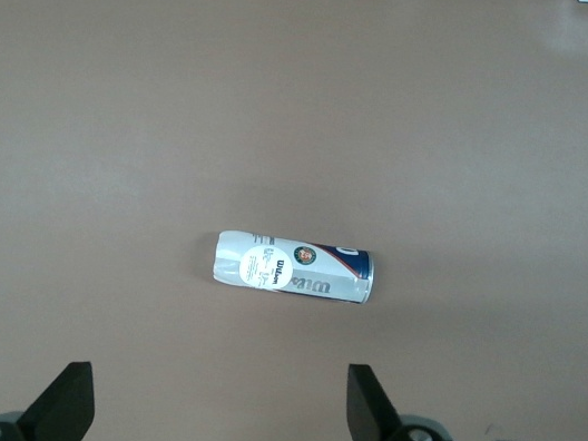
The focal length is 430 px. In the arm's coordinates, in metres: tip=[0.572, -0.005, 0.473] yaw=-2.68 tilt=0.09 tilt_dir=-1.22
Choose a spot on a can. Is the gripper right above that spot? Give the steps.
Can: pixel (250, 260)
Spot straight below the gripper: (237, 274)
Offset right in the image ≈ 0.017 m
Offset up in the image ≈ 0.021 m
Image right, in the arm's axes = (cos(yaw), sin(yaw)) = (cos(-2.68), sin(-2.68)) = (-0.895, -0.445)
Image up, in the arm's axes = (-sin(yaw), cos(yaw)) = (0.445, -0.895)
Move = offset right × image right + offset up × image up = 0.017 × (-0.895, -0.445) + 0.021 × (0.445, -0.895) = (-0.006, -0.026) m
Goal = tip + move = (0.572, -0.005) + (-0.006, -0.026) = (0.566, -0.031) m
Length of the move = √((-0.006)² + (-0.026)²) = 0.027 m
Lined up (within 0.02 m)? 0.027 ≥ 0.02, so no
